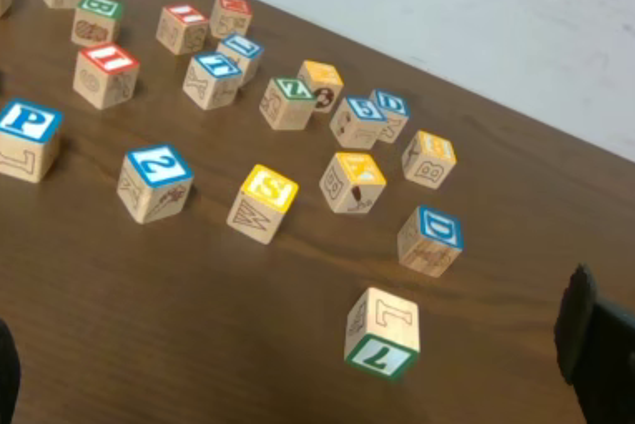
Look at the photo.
Report the longest visible dimension of the yellow-faced cube @ [268, 192]. Roughly is fine.
41 millimeters
Quick check: width of the pale-sided cube @ [157, 175]? Roughly is fine.
44 millimeters
For a 16 millimeters opening, is the yellow-faced cube @ [268, 192] narrow enough? Return a boolean.
False
camera to the pale-sided cube @ [157, 175] distance pls
Roughly is fine.
296 millimeters
